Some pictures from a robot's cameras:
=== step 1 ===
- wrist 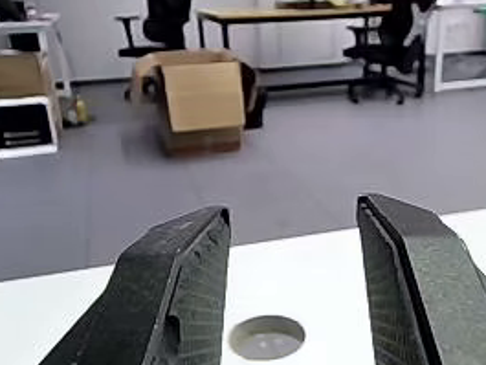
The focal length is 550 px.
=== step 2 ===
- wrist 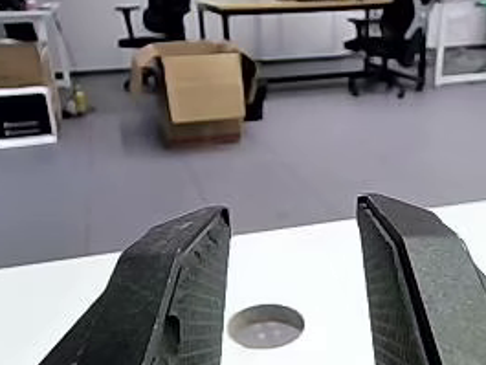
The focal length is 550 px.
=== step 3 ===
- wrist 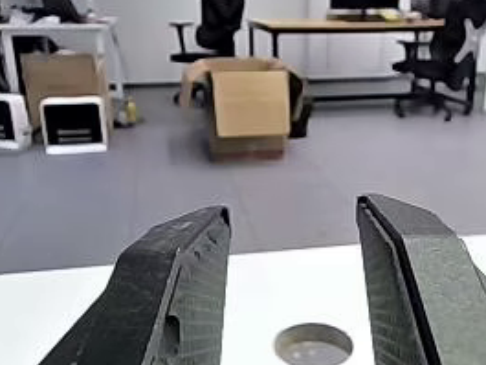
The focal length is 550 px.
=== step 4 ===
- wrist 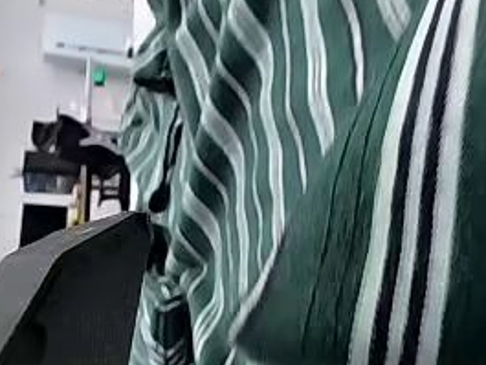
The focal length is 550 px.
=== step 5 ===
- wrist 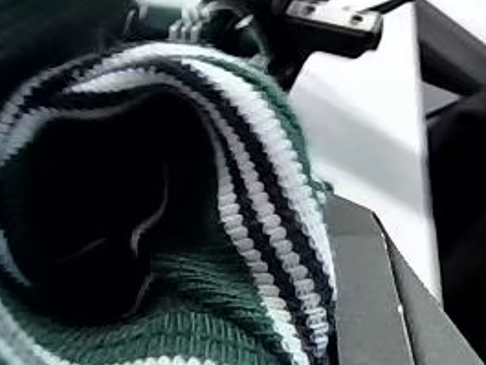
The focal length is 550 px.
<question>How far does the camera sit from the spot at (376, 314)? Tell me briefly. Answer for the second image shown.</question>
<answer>Maybe 84 mm.</answer>
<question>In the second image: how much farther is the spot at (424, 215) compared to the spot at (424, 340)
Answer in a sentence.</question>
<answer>The spot at (424, 215) is farther by 20 mm.</answer>
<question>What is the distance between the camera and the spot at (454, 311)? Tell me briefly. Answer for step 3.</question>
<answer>Roughly 63 mm.</answer>
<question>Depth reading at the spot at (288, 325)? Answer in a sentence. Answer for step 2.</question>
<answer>It's roughly 396 mm from the lens.</answer>
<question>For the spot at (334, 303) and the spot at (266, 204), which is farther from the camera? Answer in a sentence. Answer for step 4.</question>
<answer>The spot at (266, 204) is deeper.</answer>
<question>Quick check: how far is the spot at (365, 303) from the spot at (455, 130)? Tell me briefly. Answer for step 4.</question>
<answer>Roughly 25 mm in a straight line.</answer>
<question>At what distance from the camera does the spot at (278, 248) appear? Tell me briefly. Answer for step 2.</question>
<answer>499 mm, roughly.</answer>
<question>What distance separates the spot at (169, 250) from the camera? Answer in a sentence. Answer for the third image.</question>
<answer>I'd say 76 mm.</answer>
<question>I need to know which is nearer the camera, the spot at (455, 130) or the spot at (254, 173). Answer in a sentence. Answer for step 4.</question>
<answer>The spot at (455, 130) is closest.</answer>
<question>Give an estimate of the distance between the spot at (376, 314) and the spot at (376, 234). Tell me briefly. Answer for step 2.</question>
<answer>Somewhere around 13 mm.</answer>
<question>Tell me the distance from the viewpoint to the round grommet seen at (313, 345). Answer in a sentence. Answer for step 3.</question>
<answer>The depth is 389 mm.</answer>
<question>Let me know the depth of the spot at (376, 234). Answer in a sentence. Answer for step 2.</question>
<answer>That's 81 mm.</answer>
